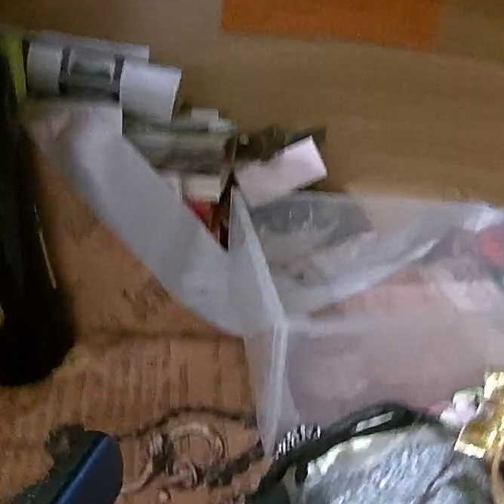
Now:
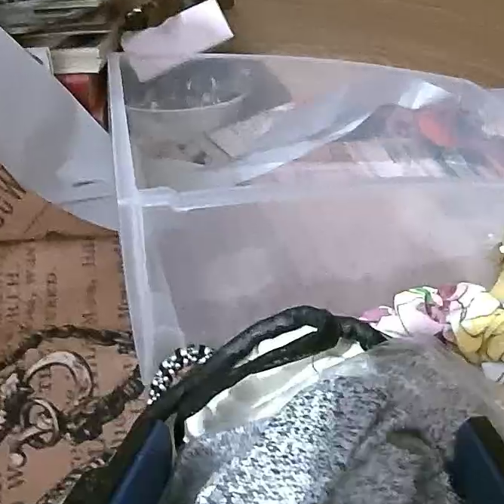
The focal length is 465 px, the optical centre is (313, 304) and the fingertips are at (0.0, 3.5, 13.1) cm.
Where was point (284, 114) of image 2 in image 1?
[368, 242]
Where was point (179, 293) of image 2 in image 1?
[302, 389]
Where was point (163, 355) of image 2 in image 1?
[285, 429]
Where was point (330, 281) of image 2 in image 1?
[407, 385]
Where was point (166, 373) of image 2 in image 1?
[289, 440]
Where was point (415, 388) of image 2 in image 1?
[463, 456]
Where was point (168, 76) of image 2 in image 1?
[274, 205]
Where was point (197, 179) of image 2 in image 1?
[299, 297]
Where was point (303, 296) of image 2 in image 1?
[388, 394]
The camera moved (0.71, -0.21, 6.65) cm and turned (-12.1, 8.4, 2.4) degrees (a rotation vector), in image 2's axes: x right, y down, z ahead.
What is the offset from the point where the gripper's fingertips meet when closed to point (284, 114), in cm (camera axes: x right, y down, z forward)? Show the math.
Same point in image 1: (368, 242)
Lens distortion: too large to triangulate
Depth ≈ 30.6 cm
Right of the camera ≈ -2.1 cm
Down from the camera ≈ -13.3 cm
From the fingertips = (right, down, depth) - fingertips = (-2.1, -13.3, 30.6) - (0.0, 3.5, 13.1) = (-2.1, -16.8, 17.5) cm
Between the fingers? no
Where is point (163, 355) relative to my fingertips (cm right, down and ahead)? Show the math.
Same point in image 1: (285, 429)
Lens distortion: too large to triangulate
Depth ≈ 15.7 cm
Right of the camera ≈ -5.3 cm
Down from the camera ≈ 1.8 cm
From the fingertips = (right, down, depth) - fingertips = (-5.3, 1.8, 15.7) - (0.0, 3.5, 13.1) = (-5.3, -1.7, 2.6) cm
Between the fingers? no
